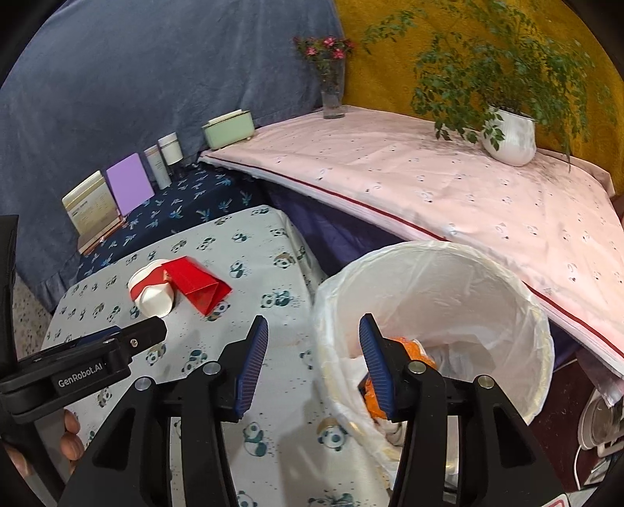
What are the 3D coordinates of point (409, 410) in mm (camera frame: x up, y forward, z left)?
(-47, 63, -31)

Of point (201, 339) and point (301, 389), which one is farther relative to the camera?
point (201, 339)

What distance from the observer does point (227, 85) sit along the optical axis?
2.519 ft

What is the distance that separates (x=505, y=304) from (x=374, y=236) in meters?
0.391

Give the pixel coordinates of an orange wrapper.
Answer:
(413,351)

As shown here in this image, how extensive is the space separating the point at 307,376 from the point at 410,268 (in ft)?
0.602

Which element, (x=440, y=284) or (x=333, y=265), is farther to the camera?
(x=333, y=265)

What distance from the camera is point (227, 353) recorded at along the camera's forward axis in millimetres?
89

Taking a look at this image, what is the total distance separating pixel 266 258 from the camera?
340 millimetres

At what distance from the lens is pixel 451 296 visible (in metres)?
0.300

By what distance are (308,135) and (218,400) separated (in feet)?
2.622

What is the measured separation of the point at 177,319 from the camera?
27.8 centimetres

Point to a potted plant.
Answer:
(507, 134)

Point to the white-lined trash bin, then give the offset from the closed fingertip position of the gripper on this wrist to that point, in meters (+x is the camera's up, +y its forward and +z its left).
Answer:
(488, 273), offset (0.024, 0.106, -0.207)

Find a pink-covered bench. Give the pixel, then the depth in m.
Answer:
(448,194), 0.334 m

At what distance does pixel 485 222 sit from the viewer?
10.59 inches

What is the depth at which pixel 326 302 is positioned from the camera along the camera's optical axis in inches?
9.10

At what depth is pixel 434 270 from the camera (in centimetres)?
28.7

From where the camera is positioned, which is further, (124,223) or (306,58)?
(306,58)

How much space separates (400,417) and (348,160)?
1.653 feet

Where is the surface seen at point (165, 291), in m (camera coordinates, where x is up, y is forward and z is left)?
(-0.038, 0.276, 0.197)
